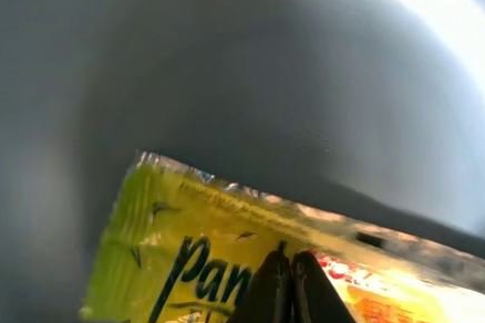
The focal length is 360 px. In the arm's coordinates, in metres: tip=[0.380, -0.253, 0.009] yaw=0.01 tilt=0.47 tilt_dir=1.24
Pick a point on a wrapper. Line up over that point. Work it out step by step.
Wrapper: at (196, 264)
Spot straight below the gripper: (276, 254)
Offset right in the image ≈ -0.023 m
Offset up in the image ≈ -0.001 m
Image right, in the arm's axes = (cos(yaw), sin(yaw)) = (cos(0.01), sin(0.01)) = (1.000, 0.010)
Image up, in the arm's axes = (-sin(yaw), cos(yaw)) = (-0.010, 1.000)
Move = offset right × image right + offset up × image up = -0.023 × (1.000, 0.010) + (-0.001) × (-0.010, 1.000) = (-0.023, -0.001) m
Goal = tip + move = (0.380, -0.253) + (-0.023, -0.001) = (0.357, -0.254) m
Length of the move = √((-0.023)² + (-0.001)²) = 0.023 m
Already lined up (within 0.02 m)? 0.023 ≥ 0.02, so no
